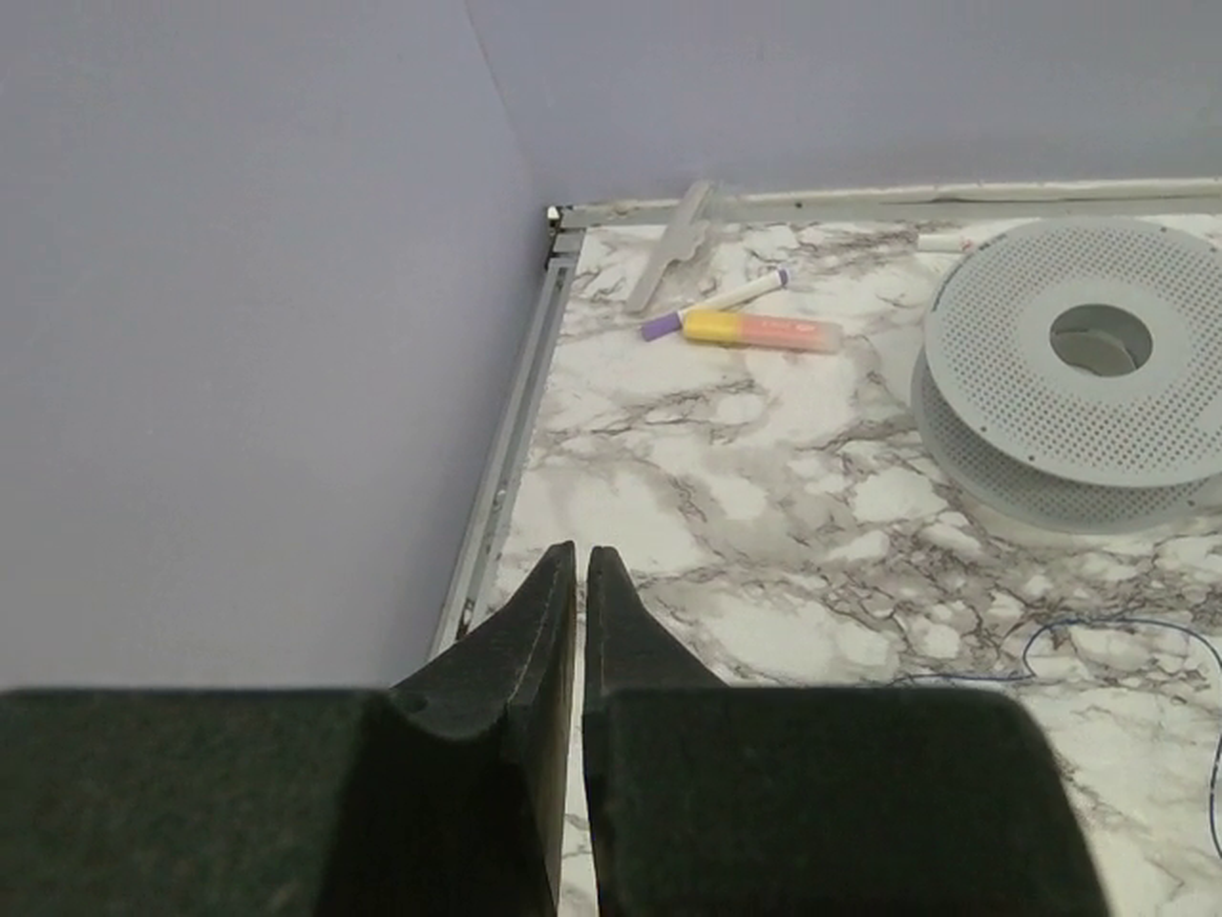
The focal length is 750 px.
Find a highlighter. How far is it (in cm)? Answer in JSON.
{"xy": [701, 325], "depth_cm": 57.4}
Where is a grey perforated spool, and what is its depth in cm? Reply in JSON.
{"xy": [1131, 287], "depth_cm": 45.6}
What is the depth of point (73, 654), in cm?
28.9
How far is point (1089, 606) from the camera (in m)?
0.44
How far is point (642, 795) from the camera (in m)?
0.03
